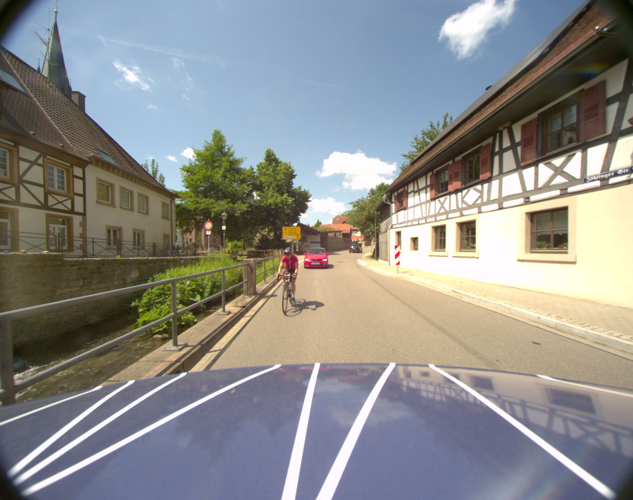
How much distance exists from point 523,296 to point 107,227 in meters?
21.1

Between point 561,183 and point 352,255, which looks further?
point 352,255

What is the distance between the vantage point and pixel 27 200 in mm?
10110

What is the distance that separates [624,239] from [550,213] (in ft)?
4.98

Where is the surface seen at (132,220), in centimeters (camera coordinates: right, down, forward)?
(-1379, -237, 1658)

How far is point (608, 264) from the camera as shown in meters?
4.65

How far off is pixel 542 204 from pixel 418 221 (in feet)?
20.3

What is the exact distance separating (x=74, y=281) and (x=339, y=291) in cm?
751

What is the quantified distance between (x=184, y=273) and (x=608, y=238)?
12.0 m

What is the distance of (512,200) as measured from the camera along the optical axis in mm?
6873

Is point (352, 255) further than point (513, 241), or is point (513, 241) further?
point (352, 255)

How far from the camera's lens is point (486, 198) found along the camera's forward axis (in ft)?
25.6

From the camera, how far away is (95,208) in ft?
44.1

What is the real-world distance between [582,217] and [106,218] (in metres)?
21.6

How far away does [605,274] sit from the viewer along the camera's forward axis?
15.4 ft

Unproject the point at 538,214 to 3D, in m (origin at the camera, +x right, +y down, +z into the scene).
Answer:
(5.97, -1.01, 6.01)

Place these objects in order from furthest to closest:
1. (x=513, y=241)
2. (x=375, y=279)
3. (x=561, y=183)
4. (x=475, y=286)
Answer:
(x=375, y=279), (x=475, y=286), (x=513, y=241), (x=561, y=183)

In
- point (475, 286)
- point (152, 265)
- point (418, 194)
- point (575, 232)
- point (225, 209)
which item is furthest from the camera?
point (225, 209)

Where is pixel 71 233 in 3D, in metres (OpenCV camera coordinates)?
(-13.37, -1.01, 12.06)

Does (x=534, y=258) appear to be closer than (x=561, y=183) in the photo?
No

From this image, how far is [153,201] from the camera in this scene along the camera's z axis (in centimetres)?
1913

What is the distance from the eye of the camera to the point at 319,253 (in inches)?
678

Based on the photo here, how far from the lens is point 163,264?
9.17 meters
